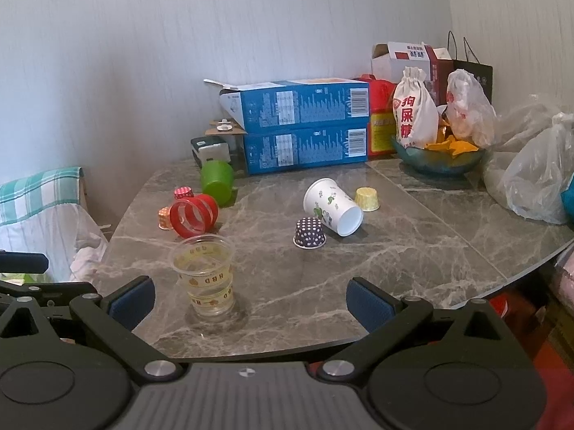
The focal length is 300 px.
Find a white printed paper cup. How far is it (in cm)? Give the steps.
Location: (333, 205)
Edges: (308, 188), (360, 225)
Apparent span = sqrt((360 - 308)^2 + (225 - 188)^2) = 64 px
Actual span: about 9.8 cm
Depth = focal length * actual span / apparent span = 300 * 9.8 / 64 = 45.9 cm
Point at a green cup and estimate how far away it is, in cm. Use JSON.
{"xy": [217, 178], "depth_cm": 57.2}
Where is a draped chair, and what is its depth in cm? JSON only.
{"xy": [43, 217], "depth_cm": 82.2}
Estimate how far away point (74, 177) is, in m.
0.84
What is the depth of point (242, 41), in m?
0.80
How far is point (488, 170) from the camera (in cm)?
46.8
